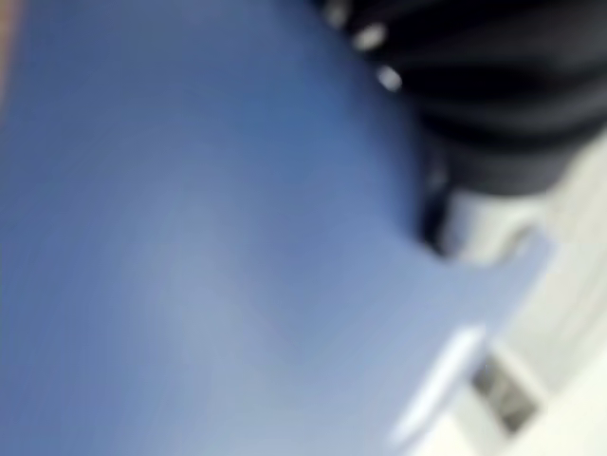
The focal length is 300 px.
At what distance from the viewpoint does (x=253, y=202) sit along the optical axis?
6.7 cm

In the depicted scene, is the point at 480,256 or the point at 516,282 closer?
the point at 480,256

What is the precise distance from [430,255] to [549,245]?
0.218 feet

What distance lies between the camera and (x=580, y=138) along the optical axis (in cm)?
7.6

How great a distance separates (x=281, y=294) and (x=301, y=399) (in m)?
0.034

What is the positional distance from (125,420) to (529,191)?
0.131 meters

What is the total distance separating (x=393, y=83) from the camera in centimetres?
7.1

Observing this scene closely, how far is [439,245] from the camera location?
0.089 meters

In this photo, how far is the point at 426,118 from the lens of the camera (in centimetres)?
7.0

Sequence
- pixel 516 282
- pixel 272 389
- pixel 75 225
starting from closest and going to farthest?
1. pixel 75 225
2. pixel 272 389
3. pixel 516 282

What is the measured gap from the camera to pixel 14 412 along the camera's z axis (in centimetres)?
6.1

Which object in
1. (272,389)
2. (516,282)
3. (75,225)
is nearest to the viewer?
(75,225)

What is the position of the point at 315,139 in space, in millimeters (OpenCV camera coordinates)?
(1, -24, 68)

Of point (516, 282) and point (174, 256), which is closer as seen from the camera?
point (174, 256)

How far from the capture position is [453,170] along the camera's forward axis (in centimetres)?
8.5

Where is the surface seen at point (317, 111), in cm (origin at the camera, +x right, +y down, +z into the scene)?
(0.2, -3.0, 6.6)

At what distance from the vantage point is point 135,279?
61 millimetres

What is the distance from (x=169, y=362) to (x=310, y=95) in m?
0.068

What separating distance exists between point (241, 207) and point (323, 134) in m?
0.025

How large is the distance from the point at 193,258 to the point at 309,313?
0.034 meters

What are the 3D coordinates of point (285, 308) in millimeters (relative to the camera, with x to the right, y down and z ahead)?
(-7, 16, 77)

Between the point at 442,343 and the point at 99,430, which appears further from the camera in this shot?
the point at 442,343

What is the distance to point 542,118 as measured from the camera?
72 mm
